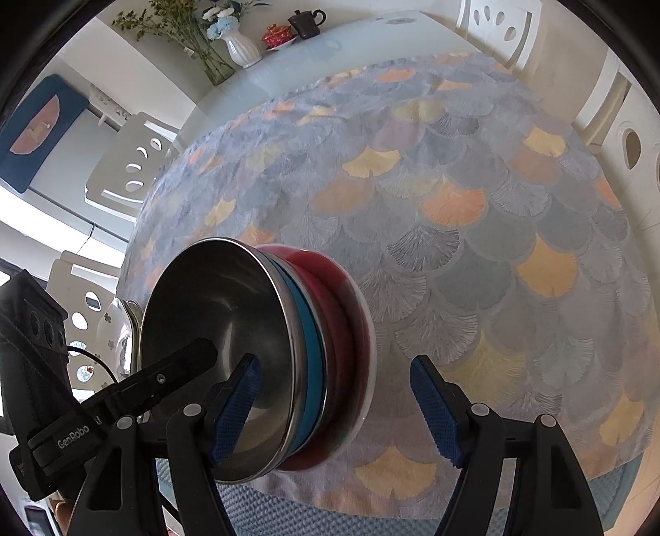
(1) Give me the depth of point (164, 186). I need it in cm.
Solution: 42.2 cm.
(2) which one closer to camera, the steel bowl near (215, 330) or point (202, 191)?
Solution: The steel bowl near (215, 330).
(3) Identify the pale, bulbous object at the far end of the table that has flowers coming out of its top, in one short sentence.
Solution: It is a white vase holding flowers.
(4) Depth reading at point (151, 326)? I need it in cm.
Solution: 13.0 cm.
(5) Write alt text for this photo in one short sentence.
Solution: A robot gripper is positioned beside a nested stack of bowls standing on edge on a table with a scallop-patterned cover.
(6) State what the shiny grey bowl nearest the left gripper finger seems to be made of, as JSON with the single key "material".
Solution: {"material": "metal"}
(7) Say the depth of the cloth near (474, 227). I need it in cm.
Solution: 16.9 cm.
